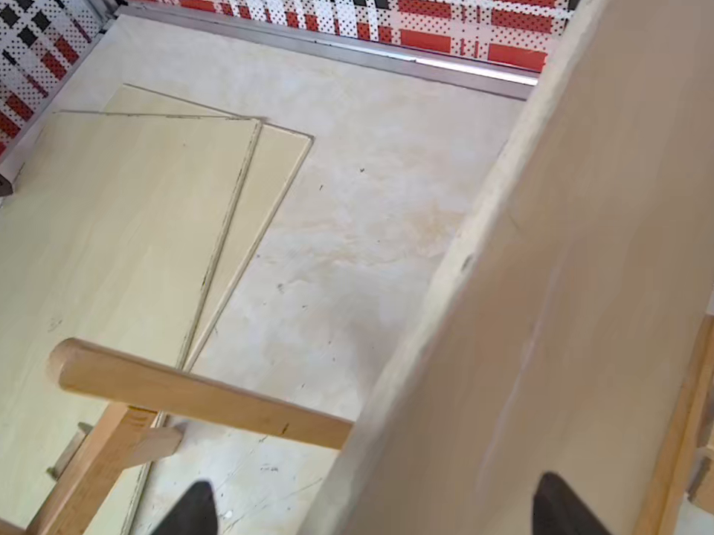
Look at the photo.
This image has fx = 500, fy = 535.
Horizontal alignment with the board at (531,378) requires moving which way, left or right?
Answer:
right
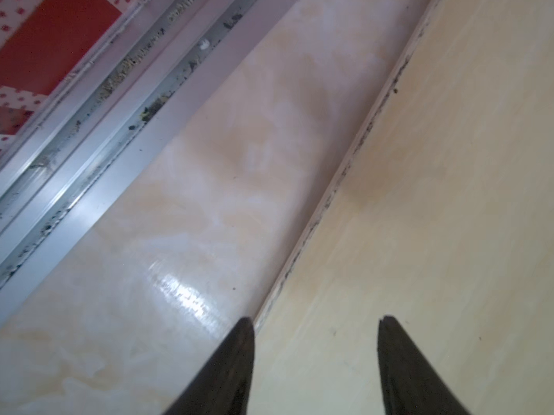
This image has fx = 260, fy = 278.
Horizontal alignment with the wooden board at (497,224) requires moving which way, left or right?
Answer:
right
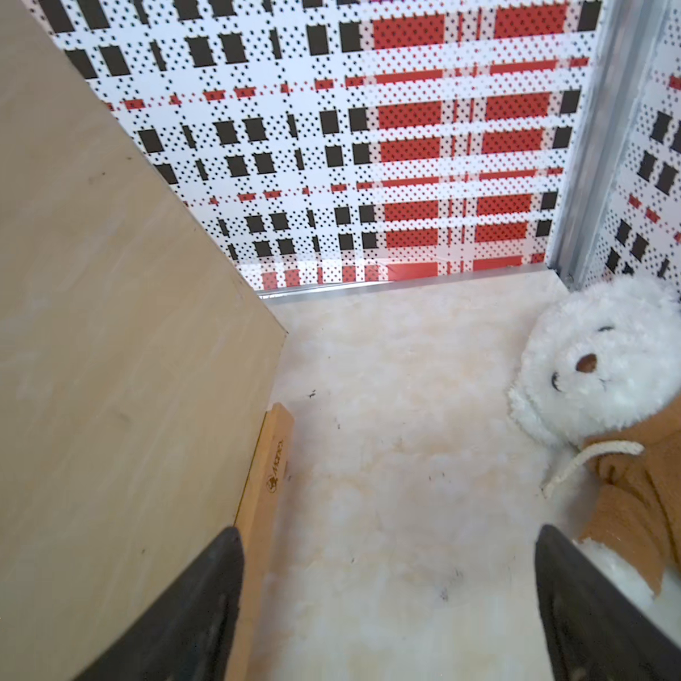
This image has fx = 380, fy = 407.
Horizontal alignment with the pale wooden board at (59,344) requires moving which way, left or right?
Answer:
left
